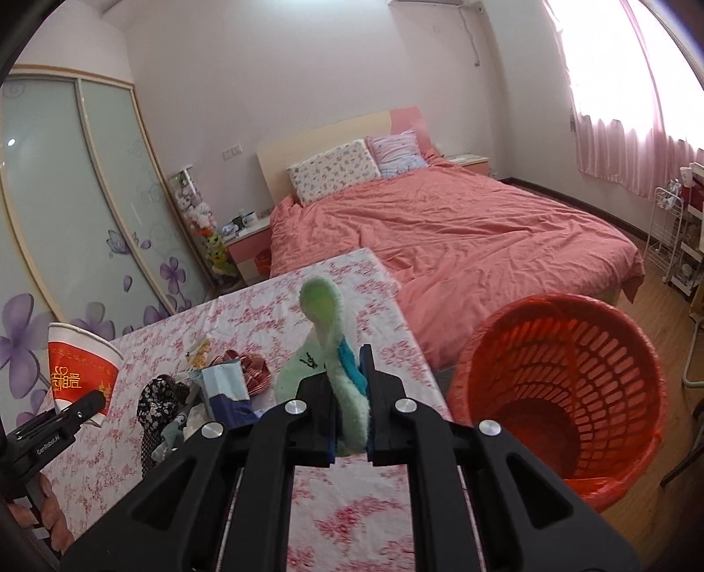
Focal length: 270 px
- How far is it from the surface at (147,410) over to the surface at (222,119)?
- 2.337 m.
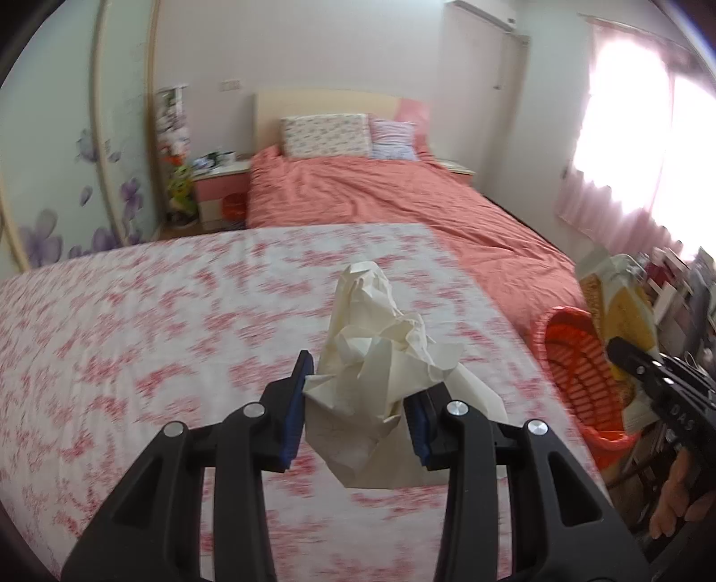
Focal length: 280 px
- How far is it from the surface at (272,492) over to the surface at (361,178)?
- 1.625 m.
